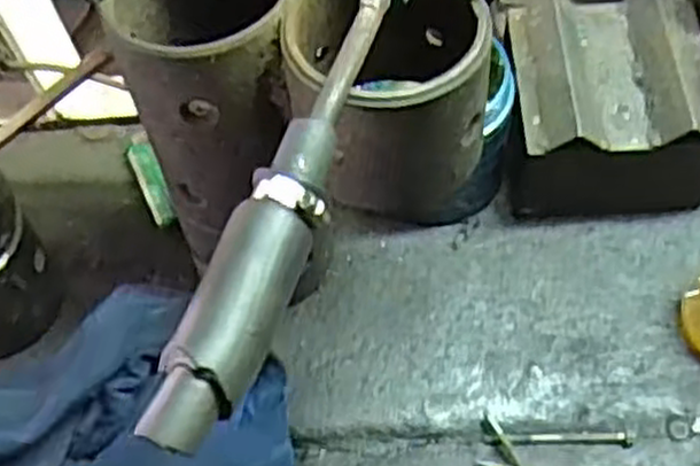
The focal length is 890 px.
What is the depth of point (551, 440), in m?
0.493
